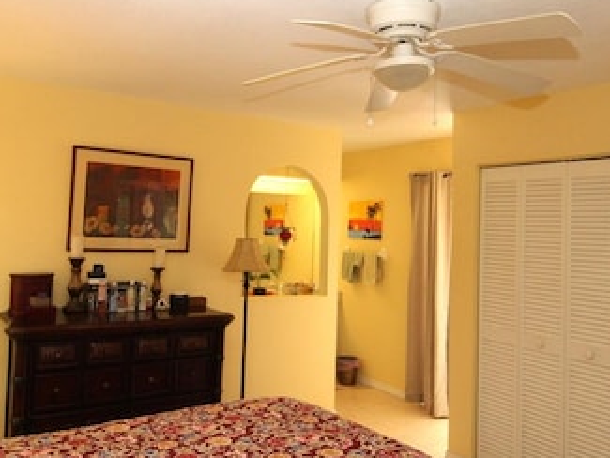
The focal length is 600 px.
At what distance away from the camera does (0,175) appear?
3629mm

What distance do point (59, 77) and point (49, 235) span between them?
996 millimetres

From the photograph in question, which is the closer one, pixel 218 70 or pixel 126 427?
pixel 126 427

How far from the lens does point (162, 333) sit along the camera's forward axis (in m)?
3.70

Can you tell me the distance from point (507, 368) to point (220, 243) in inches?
85.1

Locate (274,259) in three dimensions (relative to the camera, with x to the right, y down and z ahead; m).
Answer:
(-0.31, 0.30, 6.04)

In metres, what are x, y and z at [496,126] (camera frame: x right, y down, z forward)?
(1.26, -0.68, 4.00)

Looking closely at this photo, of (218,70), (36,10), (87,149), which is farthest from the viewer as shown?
(87,149)

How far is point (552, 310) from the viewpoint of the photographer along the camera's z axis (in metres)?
3.71

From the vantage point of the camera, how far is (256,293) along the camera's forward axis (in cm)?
469

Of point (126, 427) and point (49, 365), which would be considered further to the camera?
point (49, 365)

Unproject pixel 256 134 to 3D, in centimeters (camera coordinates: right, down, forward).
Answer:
(-38, -74, 462)

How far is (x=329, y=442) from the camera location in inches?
96.8

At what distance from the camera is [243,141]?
4561 millimetres

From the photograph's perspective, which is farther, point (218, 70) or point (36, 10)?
point (218, 70)

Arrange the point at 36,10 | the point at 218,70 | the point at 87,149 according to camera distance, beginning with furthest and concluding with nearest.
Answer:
the point at 87,149
the point at 218,70
the point at 36,10

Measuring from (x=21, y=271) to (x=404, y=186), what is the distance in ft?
11.8

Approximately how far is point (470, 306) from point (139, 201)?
238cm

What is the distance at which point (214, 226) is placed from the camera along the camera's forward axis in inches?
176

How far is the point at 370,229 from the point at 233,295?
2.27 m

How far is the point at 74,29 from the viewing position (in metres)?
2.66

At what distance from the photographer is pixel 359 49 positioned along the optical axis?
9.04 feet

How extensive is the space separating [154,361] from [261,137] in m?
1.89
